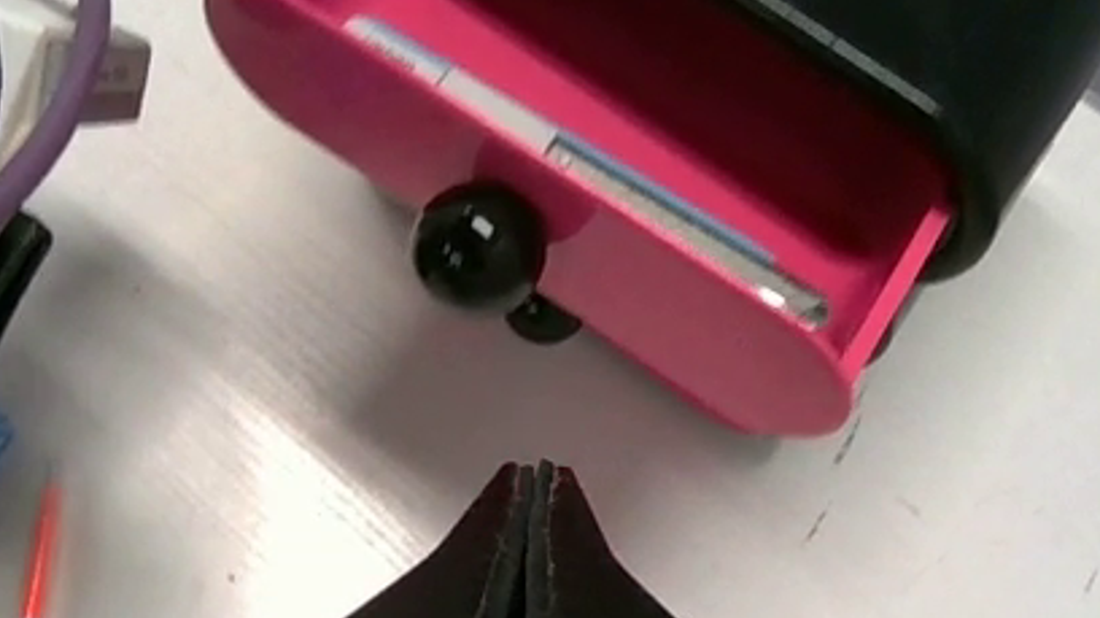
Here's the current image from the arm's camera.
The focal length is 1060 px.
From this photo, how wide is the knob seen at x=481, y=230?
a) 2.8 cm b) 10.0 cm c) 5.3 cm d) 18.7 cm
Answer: a) 2.8 cm
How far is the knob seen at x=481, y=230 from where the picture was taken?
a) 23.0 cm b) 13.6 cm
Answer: a) 23.0 cm
